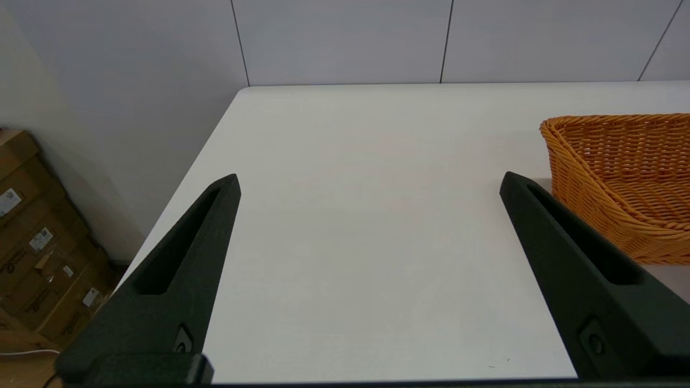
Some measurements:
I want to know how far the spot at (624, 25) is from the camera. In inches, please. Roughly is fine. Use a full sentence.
The spot at (624, 25) is at a depth of 25 inches.
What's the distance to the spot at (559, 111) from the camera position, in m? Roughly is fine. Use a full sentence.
The range from the camera to the spot at (559, 111) is 0.62 metres.
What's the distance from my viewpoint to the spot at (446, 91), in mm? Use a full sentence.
The distance between the lens and the spot at (446, 91) is 680 millimetres.
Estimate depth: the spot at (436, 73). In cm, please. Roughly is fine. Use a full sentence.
The range from the camera to the spot at (436, 73) is 69 centimetres.
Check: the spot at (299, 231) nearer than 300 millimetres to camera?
no
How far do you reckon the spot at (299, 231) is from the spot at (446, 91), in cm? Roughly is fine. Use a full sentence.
Taking depth into account, the spot at (299, 231) and the spot at (446, 91) are 45 centimetres apart.
